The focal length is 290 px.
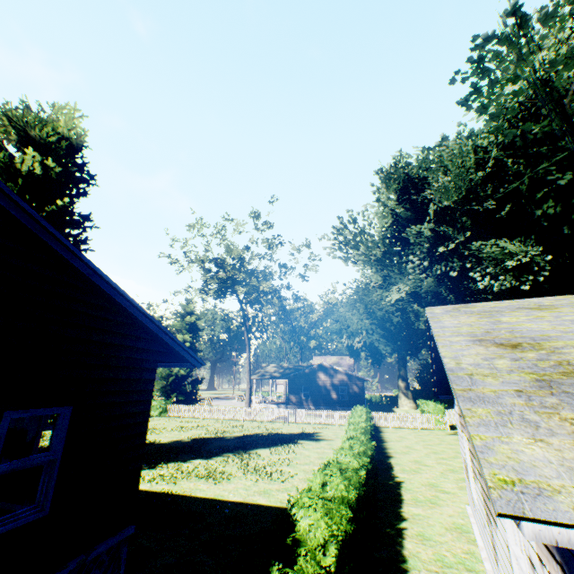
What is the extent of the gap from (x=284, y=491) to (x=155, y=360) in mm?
7935

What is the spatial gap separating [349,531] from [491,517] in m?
2.66

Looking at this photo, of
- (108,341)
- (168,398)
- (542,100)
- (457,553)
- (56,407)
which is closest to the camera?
(56,407)

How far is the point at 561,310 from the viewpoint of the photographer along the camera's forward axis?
4727 millimetres

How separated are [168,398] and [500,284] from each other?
38.9 metres

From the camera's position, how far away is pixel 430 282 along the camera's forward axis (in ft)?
73.3

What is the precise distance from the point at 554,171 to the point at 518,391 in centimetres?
1273

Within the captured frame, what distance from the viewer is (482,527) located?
6.82 metres

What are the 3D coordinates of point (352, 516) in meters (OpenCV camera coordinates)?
(1.39, 4.82, 6.04)

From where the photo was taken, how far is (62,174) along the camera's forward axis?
16.7 metres

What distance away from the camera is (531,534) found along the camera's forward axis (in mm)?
1095

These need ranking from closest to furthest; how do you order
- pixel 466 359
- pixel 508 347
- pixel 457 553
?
pixel 466 359
pixel 508 347
pixel 457 553

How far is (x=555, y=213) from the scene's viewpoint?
12.9 m

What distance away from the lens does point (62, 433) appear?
4875 mm

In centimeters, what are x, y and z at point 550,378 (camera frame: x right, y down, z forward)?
(200, 69, 218)

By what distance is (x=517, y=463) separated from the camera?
1.31 meters

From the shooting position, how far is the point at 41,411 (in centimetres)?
459

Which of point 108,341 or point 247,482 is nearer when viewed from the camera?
point 108,341

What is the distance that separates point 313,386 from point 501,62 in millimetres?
35872

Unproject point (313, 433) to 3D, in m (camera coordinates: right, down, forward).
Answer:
(2.20, 12.21, 23.89)

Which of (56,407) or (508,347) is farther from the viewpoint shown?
(56,407)

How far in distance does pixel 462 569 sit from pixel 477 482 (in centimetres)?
196

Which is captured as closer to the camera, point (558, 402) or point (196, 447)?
point (558, 402)
